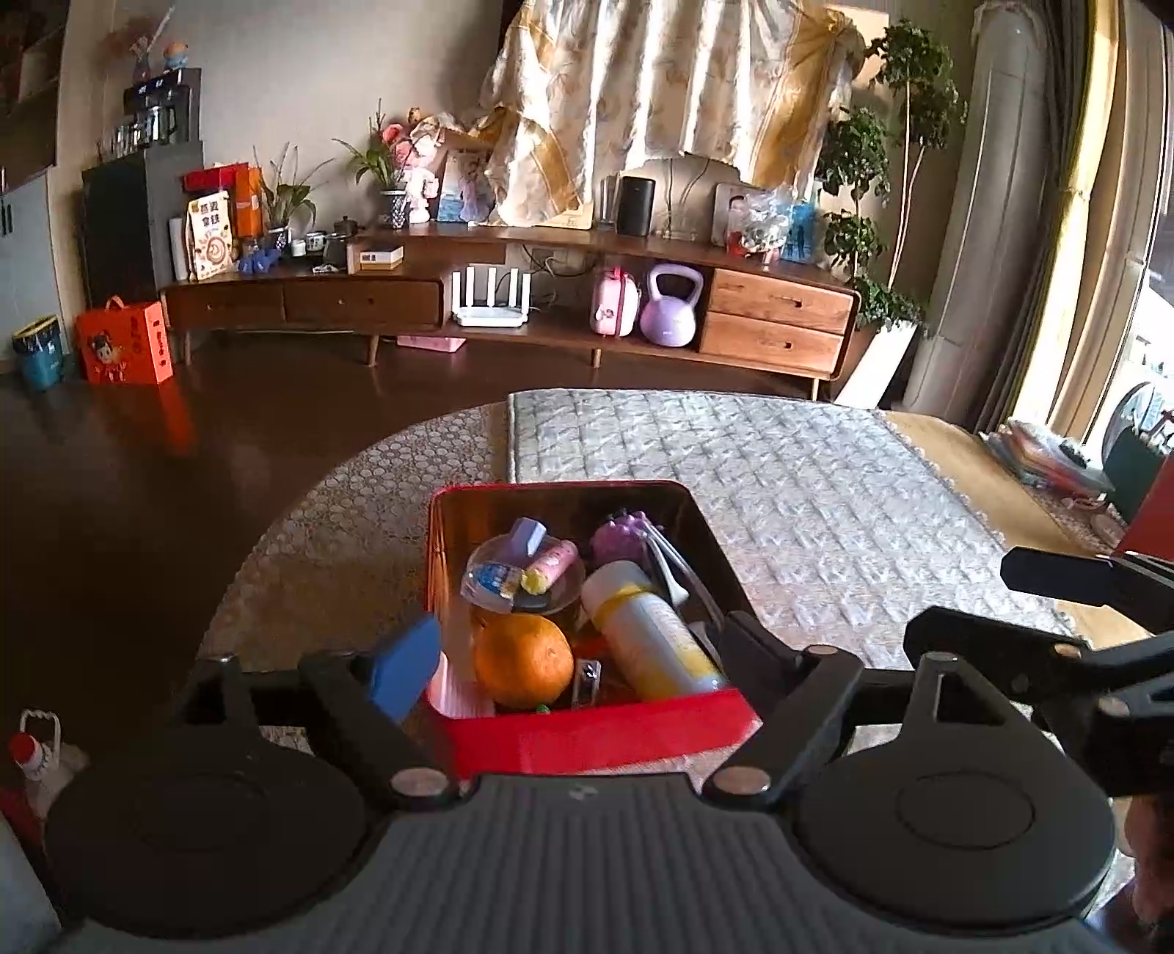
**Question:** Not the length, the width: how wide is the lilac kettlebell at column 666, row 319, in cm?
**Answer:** 14.6 cm

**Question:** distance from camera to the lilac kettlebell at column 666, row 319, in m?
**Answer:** 1.685 m

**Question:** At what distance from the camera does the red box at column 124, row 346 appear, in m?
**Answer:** 1.499 m

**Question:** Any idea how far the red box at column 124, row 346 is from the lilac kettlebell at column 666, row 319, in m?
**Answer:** 2.021 m

